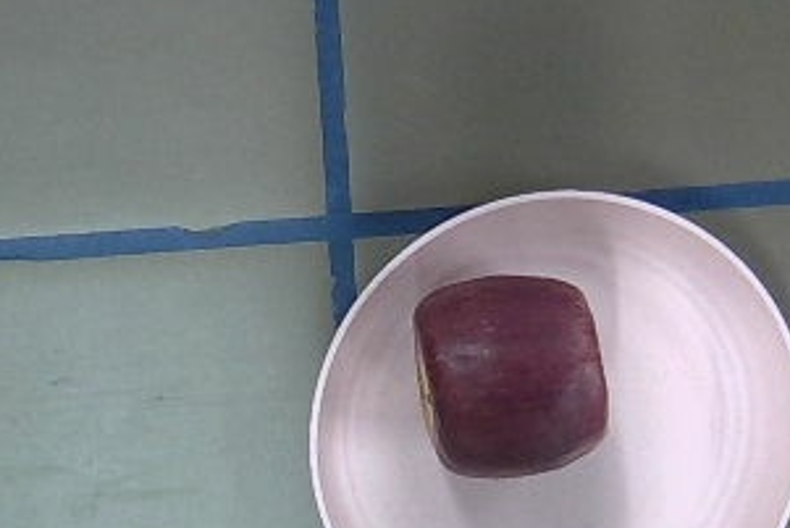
I'm about to grab the dark red apple seen at (505, 345). How wide is it?
=> 63mm
